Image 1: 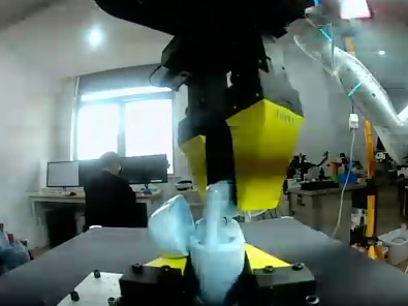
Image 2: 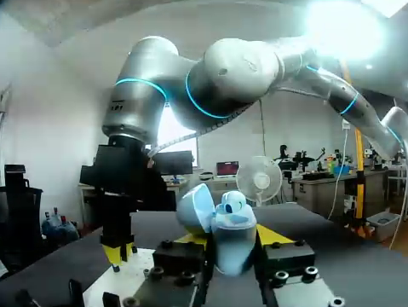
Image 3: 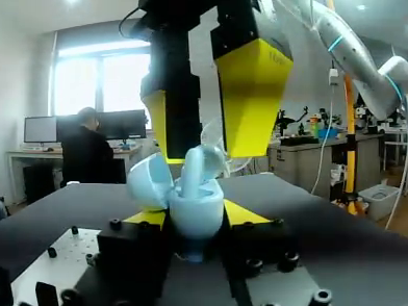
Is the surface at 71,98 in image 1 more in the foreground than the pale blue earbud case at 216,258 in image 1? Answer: No.
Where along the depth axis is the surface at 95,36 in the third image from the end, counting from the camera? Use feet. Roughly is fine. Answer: Around 7 feet.
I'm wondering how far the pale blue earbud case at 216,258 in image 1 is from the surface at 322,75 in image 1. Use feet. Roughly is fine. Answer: Around 11 feet.
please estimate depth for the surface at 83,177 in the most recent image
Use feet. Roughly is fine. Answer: Around 5 feet.
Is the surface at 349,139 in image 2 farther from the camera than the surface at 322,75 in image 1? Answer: No.
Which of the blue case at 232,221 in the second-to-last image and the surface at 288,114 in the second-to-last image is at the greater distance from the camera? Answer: The surface at 288,114 in the second-to-last image.
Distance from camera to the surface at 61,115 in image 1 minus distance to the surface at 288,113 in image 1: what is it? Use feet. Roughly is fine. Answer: Around 9 feet.
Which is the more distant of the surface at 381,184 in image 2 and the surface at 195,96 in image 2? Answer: The surface at 381,184 in image 2.
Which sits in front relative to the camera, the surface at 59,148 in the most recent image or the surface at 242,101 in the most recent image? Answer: The surface at 242,101 in the most recent image.
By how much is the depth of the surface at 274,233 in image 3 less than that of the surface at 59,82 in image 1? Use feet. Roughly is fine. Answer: 9 feet.
